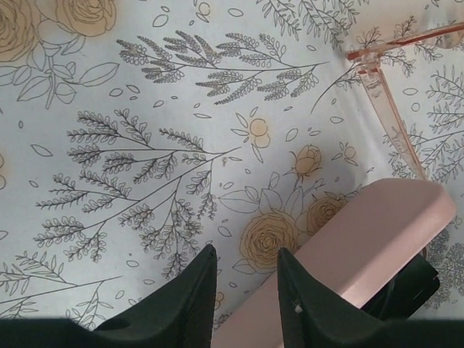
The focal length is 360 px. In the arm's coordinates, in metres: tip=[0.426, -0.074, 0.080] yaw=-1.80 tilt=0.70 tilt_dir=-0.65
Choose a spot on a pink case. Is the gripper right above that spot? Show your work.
Pink case: at (399, 213)
Where the gripper would land: (210, 210)
Error right in the image ≈ 0.076 m
Error up in the image ≈ 0.009 m
Image right, in the arm's axes = (cos(yaw), sin(yaw)) = (cos(-1.80), sin(-1.80)) = (-0.227, -0.974)
Image up, in the arm's axes = (-sin(yaw), cos(yaw)) = (0.974, -0.227)
Move = error right × image right + error up × image up = 0.076 × (-0.227, -0.974) + 0.009 × (0.974, -0.227) = (-0.008, -0.076) m
Goal = tip + move = (0.426, -0.074) + (-0.008, -0.076) = (0.418, -0.150) m
Distance to move = √((-0.008)² + (-0.076)²) = 0.076 m
Lined up (within 0.02 m)? 0.076 ≥ 0.02, so no
